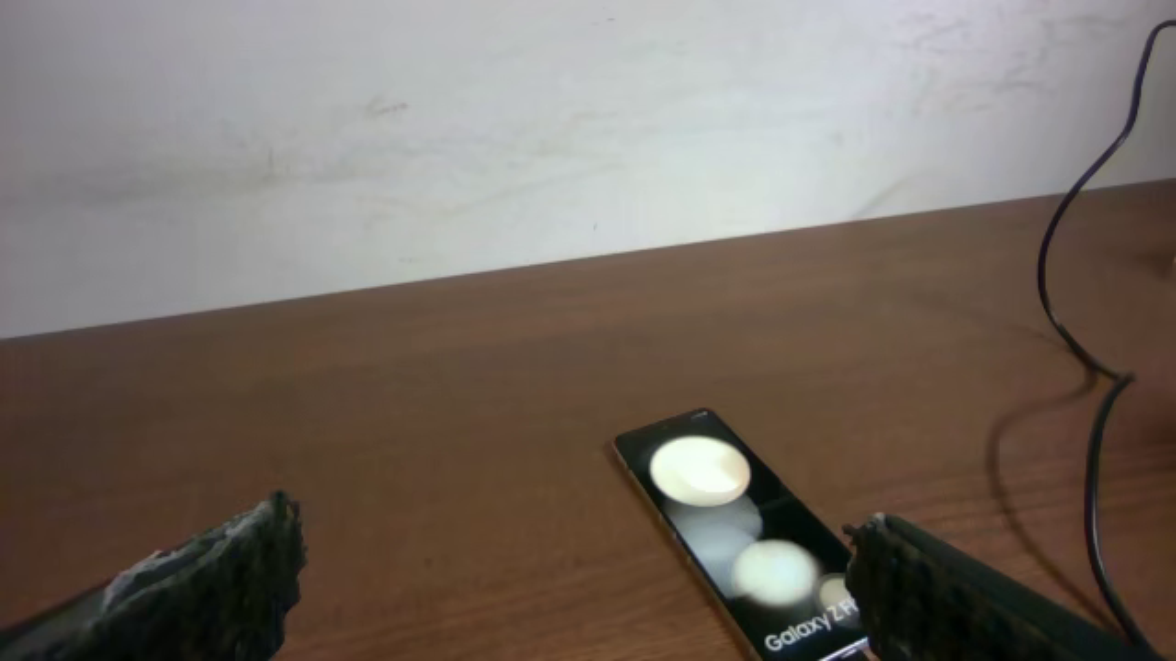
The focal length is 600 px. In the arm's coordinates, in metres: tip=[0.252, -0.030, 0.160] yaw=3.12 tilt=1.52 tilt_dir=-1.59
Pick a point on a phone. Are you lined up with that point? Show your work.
Phone: at (768, 559)
Where the gripper would land if lowered vertically: below the image
Gap right in the image ≈ 0.074 m
Gap up in the image ≈ 0.130 m
Image right, in the arm's axes = (cos(yaw), sin(yaw)) = (cos(3.12), sin(3.12)) = (-1.000, 0.022)
Image up, in the arm's axes = (-sin(yaw), cos(yaw)) = (-0.022, -1.000)
Move = gap right * image right + gap up * image up = 0.074 * (-1.000, 0.022) + 0.130 * (-0.022, -1.000) = (-0.077, -0.128) m
Goal = tip + move = (0.252, -0.030) + (-0.077, -0.128) = (0.175, -0.158) m
Distance to move = sqrt((-0.077)^2 + (-0.128)^2) = 0.149 m
Lined up (within 0.02 m)? 0.149 >= 0.02, so no
